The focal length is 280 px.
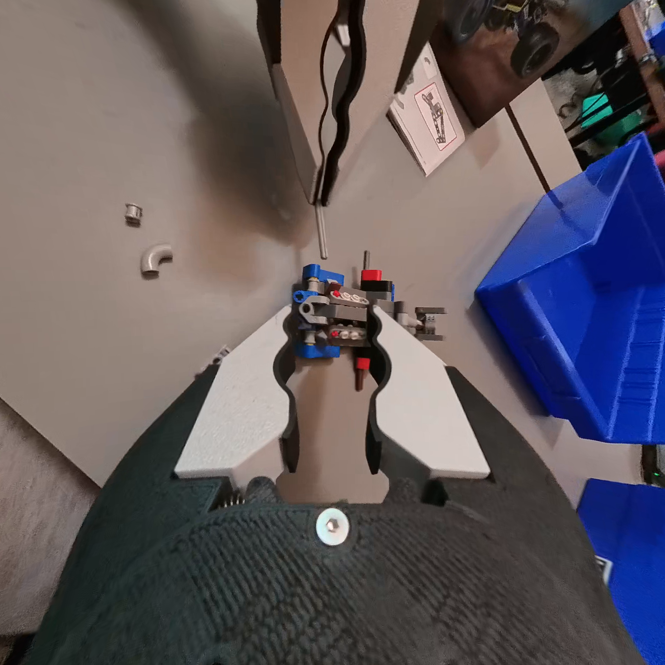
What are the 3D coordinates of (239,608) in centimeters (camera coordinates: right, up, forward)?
(-1.4, -4.0, 4.1)

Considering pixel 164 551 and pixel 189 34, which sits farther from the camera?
pixel 189 34

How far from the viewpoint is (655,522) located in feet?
1.052

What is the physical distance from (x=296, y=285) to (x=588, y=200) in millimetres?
301

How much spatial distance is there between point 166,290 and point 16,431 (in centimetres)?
8.8

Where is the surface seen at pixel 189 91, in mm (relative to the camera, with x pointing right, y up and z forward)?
(-91, 153, 177)

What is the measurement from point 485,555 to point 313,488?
0.498 feet

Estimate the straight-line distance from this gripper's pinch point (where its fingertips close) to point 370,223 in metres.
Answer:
0.120

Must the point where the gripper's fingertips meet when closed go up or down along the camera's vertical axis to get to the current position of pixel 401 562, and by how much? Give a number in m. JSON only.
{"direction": "down", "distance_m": 0.052}

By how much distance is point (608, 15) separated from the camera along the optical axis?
0.773 ft

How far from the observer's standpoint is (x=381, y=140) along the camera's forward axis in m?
0.259

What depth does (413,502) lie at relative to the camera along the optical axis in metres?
0.056

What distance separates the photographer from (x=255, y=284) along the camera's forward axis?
18.0 centimetres

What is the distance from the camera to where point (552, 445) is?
32.4cm

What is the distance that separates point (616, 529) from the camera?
1.106ft

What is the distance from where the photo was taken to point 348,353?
0.207 m

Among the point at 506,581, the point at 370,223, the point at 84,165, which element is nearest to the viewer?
the point at 506,581

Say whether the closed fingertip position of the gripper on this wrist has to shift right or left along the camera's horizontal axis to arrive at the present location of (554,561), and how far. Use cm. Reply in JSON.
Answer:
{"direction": "right", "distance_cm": 3.9}

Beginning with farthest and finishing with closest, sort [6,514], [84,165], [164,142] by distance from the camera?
1. [164,142]
2. [84,165]
3. [6,514]

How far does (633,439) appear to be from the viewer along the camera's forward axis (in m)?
0.269

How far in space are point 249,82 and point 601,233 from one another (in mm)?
490

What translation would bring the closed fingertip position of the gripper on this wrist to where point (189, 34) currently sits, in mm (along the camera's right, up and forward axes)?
(-93, 180, 30)

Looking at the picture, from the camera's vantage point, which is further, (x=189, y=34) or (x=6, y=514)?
(x=189, y=34)

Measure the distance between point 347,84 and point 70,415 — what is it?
21.2 cm

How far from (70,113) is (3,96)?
0.078 ft

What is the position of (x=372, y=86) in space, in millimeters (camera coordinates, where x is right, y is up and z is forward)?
(20, 121, 138)
